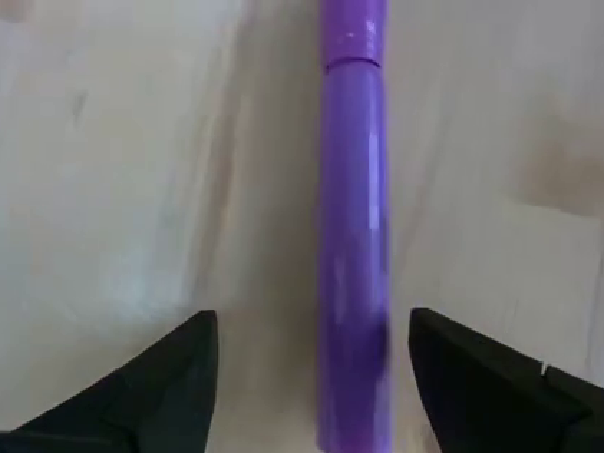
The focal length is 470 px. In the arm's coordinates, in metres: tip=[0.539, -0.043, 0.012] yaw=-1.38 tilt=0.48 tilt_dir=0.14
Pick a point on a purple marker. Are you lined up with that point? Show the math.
Purple marker: at (355, 392)
Where the gripper would land: (324, 333)
Gap right in the image ≈ 0.007 m
Gap up in the image ≈ -0.013 m
Image right, in the arm's axes = (cos(yaw), sin(yaw)) = (cos(-1.38), sin(-1.38)) = (0.190, -0.982)
Image up, in the arm's axes = (-sin(yaw), cos(yaw)) = (0.982, 0.190)
Move = gap right * image right + gap up * image up = 0.007 * (0.190, -0.982) + (-0.013) * (0.982, 0.190) = (-0.011, -0.009) m
New position = tip + move = (0.539, -0.043) + (-0.011, -0.009) = (0.528, -0.052) m
Length of the move = sqrt((-0.011)^2 + (-0.009)^2) = 0.014 m
Lined up (within 0.02 m)? 0.014 < 0.02, so yes
